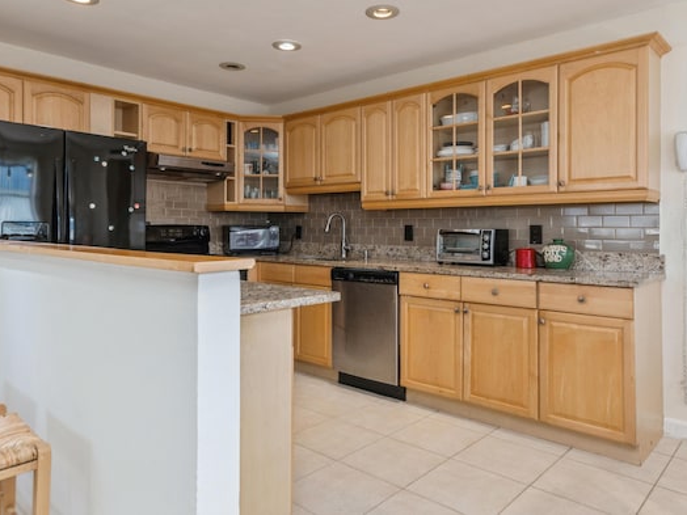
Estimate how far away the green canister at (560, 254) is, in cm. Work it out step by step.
Edges: (542, 253), (575, 253)
Physical size: about 19.7 cm
Size in pixels = 575 - 542 = 33 px
Focal length: about 520 px
Distance from the camera = focal length * physical size / size in pixels = 520 * 19.7 / 33 = 310.4 cm
